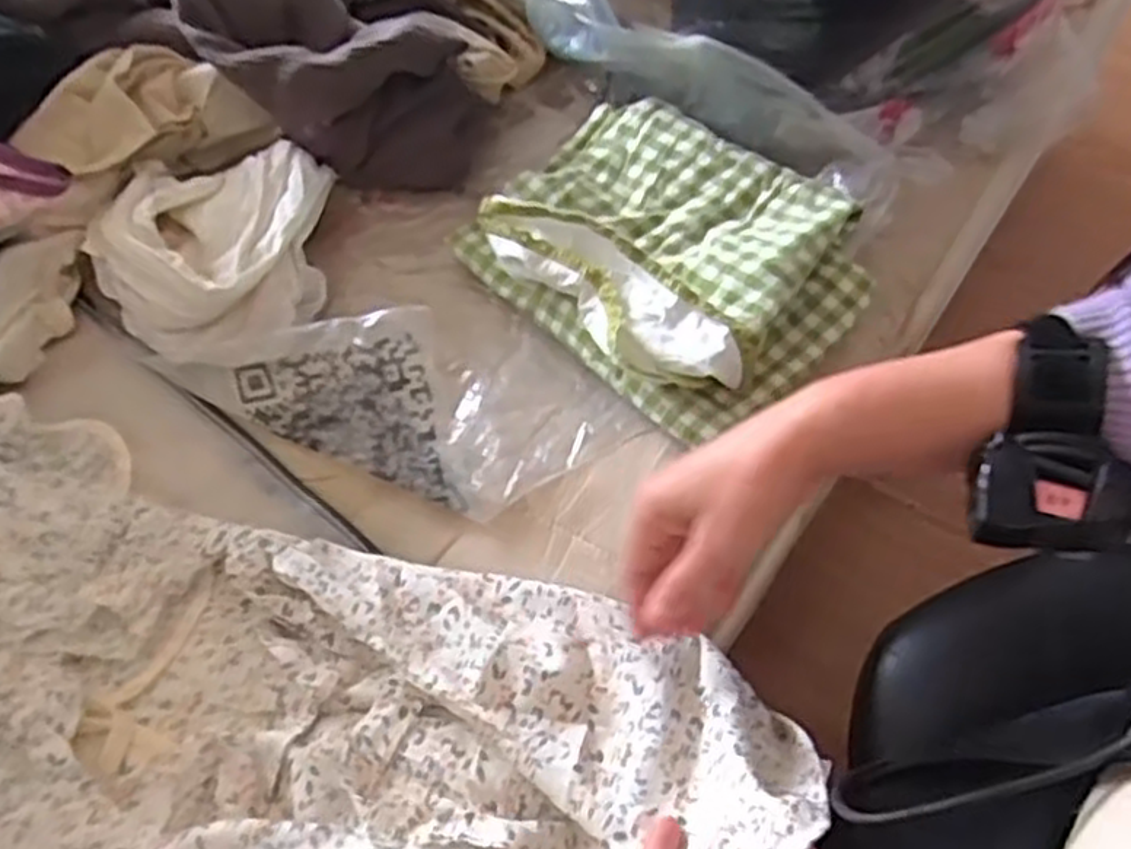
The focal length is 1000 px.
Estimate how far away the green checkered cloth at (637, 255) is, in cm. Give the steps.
Edge pixels: (556, 152), (818, 368)
Real size ~ 22.4 cm
Size in pixels = sqrt((818 - 556)**2 + (368 - 152)**2) = 340 px
Depth = focal length * real size / size in pixels = 1000 * 22.4 / 340 = 65.9 cm
